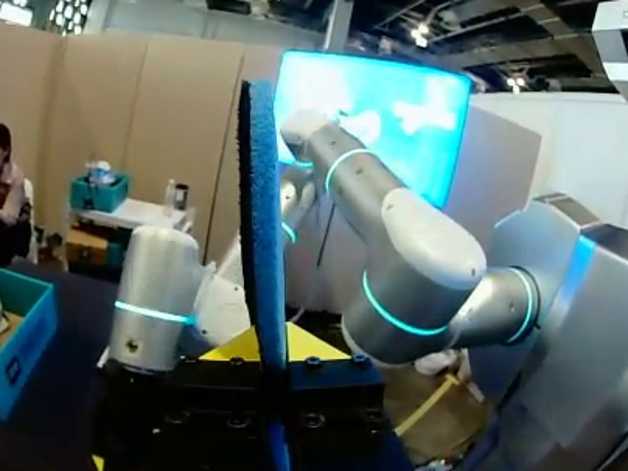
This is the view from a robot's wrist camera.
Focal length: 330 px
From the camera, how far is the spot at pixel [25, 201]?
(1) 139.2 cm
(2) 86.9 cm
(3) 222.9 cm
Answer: 1
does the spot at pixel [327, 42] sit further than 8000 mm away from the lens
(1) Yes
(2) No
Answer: 2
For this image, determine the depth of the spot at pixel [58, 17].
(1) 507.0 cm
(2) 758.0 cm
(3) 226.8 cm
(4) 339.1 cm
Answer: 4
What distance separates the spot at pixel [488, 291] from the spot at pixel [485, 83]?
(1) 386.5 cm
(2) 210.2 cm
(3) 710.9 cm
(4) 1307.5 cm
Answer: 3
